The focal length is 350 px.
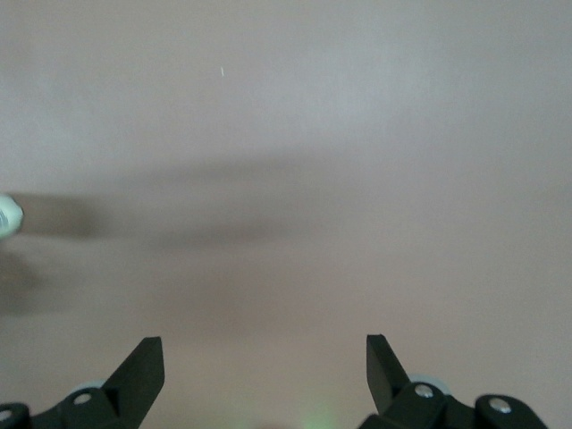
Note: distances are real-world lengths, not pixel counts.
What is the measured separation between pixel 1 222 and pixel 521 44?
0.859m

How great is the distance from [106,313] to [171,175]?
29.5cm

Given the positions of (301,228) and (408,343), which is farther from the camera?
(408,343)

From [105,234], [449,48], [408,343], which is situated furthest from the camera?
[408,343]

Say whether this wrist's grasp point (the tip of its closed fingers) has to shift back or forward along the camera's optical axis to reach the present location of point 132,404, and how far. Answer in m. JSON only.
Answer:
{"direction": "back", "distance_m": 0.043}

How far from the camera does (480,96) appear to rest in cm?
54.5

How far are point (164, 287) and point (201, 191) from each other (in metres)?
0.193

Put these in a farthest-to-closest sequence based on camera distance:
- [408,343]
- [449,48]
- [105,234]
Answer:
[408,343], [105,234], [449,48]

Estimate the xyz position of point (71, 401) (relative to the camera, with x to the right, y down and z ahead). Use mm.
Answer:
(-64, 55, 101)

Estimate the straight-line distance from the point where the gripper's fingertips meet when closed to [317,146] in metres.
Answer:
0.443

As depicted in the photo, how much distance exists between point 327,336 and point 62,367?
524mm

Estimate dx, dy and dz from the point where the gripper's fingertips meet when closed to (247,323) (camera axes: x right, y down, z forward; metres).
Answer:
(-0.066, 0.141, 0.483)

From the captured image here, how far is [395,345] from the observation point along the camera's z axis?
0.655 m

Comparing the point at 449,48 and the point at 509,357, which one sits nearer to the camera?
the point at 449,48

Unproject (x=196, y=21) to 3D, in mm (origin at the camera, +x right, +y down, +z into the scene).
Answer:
(-140, -297, 523)

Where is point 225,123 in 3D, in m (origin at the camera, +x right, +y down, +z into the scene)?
(-0.101, -0.149, 0.560)

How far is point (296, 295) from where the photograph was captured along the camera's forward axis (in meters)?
0.632

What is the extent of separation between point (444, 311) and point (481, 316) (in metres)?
0.071

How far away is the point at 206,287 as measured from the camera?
629mm

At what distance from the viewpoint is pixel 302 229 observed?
1.972 feet

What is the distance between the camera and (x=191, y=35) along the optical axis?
1.732ft

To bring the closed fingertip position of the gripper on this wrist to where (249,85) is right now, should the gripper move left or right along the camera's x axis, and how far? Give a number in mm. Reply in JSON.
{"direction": "left", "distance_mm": 50}

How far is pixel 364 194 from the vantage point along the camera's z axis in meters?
0.586

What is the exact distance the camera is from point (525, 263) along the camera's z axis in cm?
61.2

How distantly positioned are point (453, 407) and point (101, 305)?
0.677m

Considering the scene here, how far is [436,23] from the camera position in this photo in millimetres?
521
